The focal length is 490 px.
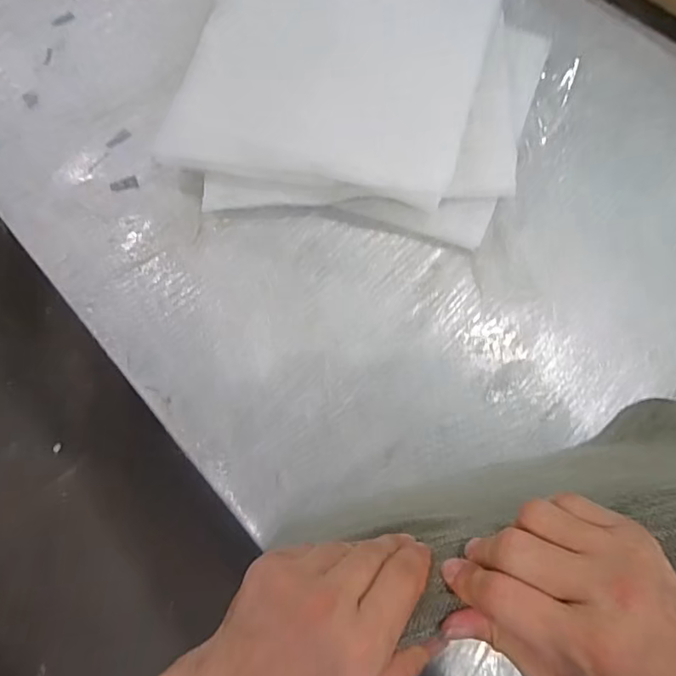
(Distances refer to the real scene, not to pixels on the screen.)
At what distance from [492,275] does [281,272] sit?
0.352 metres

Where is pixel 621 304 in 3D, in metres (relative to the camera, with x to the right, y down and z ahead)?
(0.449, -0.056, 0.795)

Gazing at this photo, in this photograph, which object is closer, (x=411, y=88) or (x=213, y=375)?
(x=213, y=375)

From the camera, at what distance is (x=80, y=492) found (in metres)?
1.399

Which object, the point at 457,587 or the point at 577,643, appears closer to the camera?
the point at 577,643

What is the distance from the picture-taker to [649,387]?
2.468 ft

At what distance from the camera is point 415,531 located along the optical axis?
0.358m

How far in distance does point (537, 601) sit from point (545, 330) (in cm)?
60.5

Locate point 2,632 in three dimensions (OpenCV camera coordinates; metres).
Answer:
(-0.888, 0.770, 1.283)

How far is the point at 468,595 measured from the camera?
0.885 ft

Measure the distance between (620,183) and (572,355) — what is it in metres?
0.329

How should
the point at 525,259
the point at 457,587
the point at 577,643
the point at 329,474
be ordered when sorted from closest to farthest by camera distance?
the point at 577,643, the point at 457,587, the point at 329,474, the point at 525,259

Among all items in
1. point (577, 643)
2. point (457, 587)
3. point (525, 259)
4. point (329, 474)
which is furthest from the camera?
point (525, 259)

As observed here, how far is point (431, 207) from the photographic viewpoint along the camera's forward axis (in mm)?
781

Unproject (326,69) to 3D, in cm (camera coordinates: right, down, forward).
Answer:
(-2.4, -49.2, 86.1)

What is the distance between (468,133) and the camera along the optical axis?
2.636ft

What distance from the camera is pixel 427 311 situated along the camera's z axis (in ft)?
2.589

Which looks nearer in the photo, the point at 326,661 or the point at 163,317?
the point at 326,661

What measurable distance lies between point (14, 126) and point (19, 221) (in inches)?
7.98

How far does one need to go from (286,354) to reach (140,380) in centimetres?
23.7

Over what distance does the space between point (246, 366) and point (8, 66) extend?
0.787 meters

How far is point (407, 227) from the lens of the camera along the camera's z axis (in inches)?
32.70

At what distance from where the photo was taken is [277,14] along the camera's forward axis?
85.5cm
